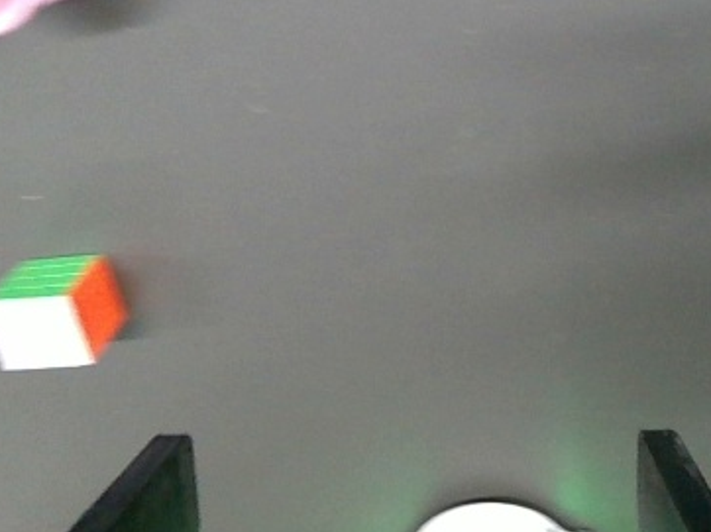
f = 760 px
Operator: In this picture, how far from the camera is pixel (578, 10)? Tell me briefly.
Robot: The distance from the camera to pixel (578, 10) is 18.3 inches.
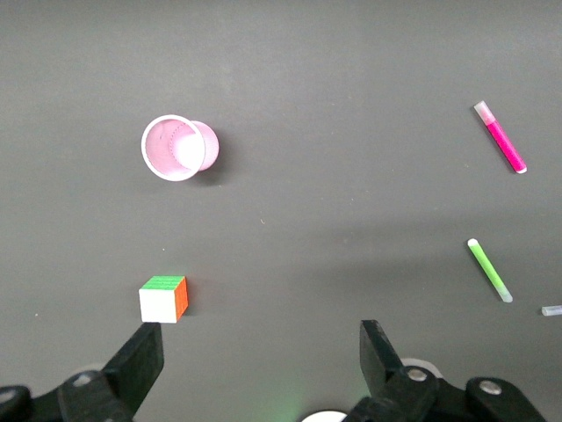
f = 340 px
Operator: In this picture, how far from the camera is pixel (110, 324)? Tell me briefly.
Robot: The distance from the camera to pixel (110, 324) is 25.5 inches.
